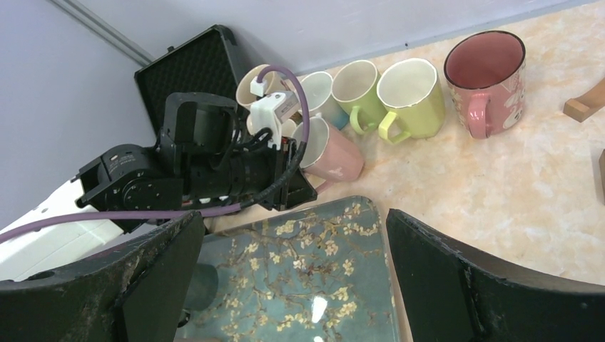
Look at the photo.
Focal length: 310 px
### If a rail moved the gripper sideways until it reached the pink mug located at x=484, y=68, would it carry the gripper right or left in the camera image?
right

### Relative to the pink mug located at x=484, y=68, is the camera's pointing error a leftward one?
yes

